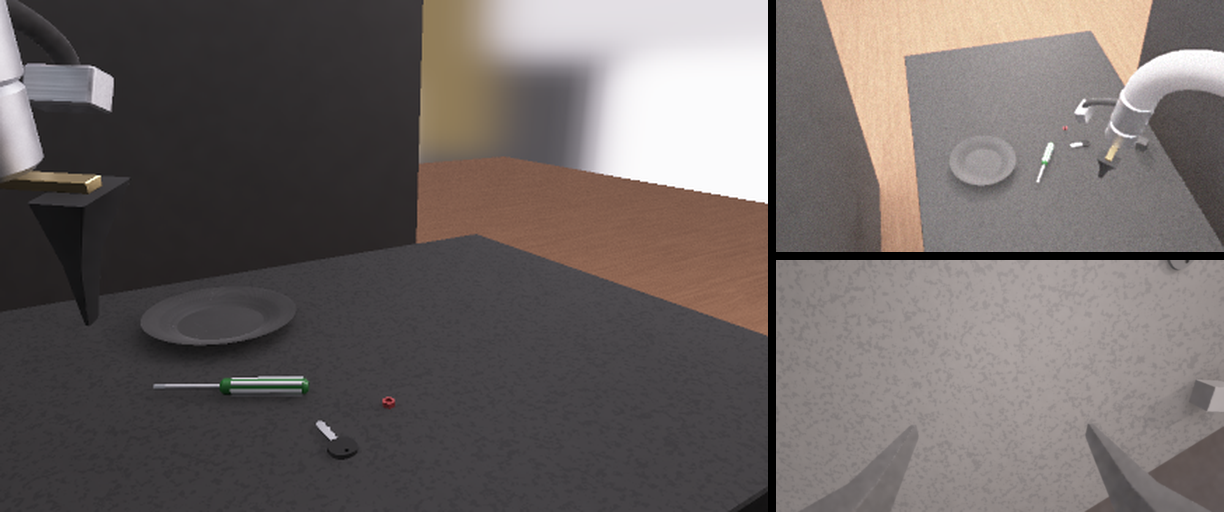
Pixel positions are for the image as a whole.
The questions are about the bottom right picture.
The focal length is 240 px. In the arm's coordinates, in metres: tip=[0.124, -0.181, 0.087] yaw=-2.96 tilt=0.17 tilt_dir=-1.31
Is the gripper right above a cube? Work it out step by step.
Cube: at (1209, 395)
Spot straight below the gripper: (1003, 365)
Gap right in the image: about 0.200 m
Gap up in the image: about -0.026 m
Image right, in the arm's axes = (cos(yaw), sin(yaw)) = (cos(-2.96), sin(-2.96)) = (-0.984, -0.181)
Image up, in the arm's axes = (-sin(yaw), cos(yaw)) = (0.181, -0.984)
Move = gap right * image right + gap up * image up = 0.200 * (-0.984, -0.181) + (-0.026) * (0.181, -0.984) = (-0.202, -0.011) m
Goal = tip + move = (0.124, -0.181) + (-0.202, -0.011) = (-0.078, -0.192) m
Length of the move = sqrt((-0.202)^2 + (-0.011)^2) = 0.202 m
Lined up (within 0.02 m)? 0.202 >= 0.02, so no
